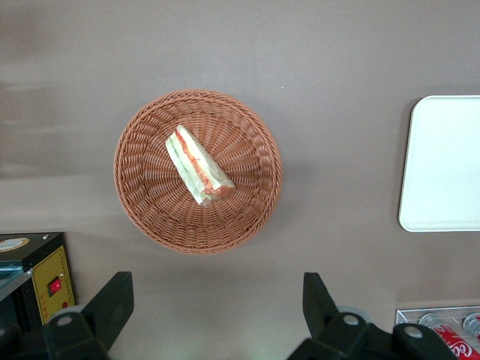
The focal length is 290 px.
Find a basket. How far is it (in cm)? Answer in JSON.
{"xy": [157, 202], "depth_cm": 55.8}
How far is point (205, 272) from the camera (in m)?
0.609
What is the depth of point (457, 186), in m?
0.572
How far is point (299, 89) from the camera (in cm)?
52.6
